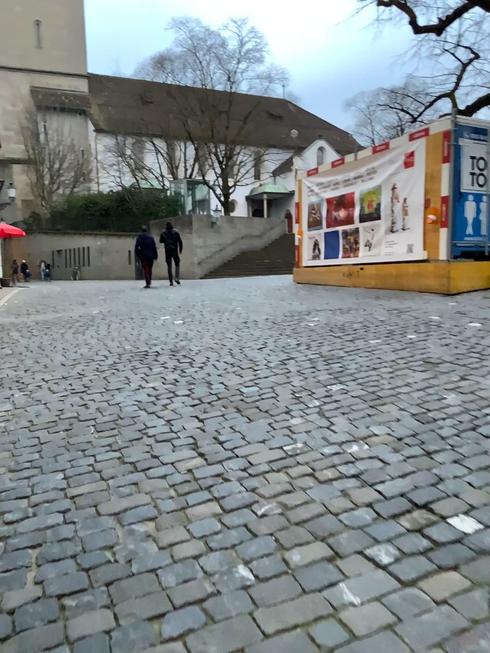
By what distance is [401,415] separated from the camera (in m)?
3.55

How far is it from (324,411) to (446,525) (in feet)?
4.89

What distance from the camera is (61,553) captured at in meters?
2.20

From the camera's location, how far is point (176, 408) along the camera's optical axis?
3979mm

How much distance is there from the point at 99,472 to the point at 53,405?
1403 mm

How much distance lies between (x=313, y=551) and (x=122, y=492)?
1.03m

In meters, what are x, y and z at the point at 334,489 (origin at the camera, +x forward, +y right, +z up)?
(2.64, 0.44, -0.83)

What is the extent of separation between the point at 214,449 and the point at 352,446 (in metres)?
0.80

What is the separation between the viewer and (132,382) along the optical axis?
4.67 meters

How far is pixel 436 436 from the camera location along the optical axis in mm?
3203

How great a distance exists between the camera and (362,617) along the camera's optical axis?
179cm

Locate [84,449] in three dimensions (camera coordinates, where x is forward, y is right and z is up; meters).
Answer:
(3.27, -0.96, -0.78)

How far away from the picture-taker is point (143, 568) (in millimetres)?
2086

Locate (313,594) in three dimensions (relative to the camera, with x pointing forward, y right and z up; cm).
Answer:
(191, 25, -97)

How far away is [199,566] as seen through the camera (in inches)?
82.0

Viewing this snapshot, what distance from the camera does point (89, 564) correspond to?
2.13m

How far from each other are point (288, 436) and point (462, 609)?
1.61 metres
